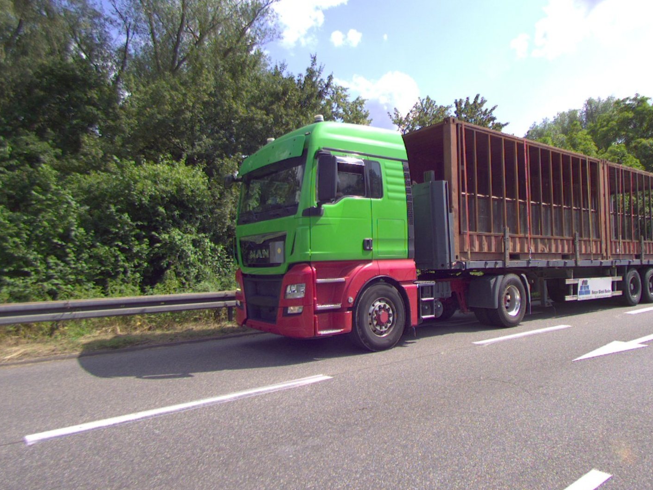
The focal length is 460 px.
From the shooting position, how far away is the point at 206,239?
13.1m

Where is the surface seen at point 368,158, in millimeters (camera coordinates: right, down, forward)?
(673, -1303, 7178)

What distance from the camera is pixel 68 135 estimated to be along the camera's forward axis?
2013cm

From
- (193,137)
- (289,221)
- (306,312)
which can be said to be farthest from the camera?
(193,137)

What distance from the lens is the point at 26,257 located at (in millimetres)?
10523

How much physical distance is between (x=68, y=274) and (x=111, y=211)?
181cm

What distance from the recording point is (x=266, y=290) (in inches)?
305

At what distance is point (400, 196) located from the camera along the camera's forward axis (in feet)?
24.6

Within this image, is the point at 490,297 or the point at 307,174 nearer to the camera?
the point at 307,174

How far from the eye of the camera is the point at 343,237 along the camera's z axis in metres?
6.79

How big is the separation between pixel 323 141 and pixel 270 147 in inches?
43.8

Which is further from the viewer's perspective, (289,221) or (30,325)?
(30,325)

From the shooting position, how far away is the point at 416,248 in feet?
26.2

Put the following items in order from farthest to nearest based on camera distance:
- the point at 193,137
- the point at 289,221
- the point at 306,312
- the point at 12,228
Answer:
the point at 193,137 → the point at 12,228 → the point at 289,221 → the point at 306,312

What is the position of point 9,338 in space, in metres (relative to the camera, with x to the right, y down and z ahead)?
(-5.19, 1.49, 7.90)

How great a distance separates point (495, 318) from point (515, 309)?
561 mm

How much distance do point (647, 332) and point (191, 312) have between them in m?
8.78

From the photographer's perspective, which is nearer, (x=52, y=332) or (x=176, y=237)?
(x=52, y=332)

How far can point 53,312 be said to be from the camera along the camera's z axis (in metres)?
7.66

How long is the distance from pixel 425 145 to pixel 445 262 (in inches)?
138

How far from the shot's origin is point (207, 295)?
29.7 feet

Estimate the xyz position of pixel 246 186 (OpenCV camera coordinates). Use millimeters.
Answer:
(-1436, -1025, 8419)

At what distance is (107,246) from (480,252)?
8915mm
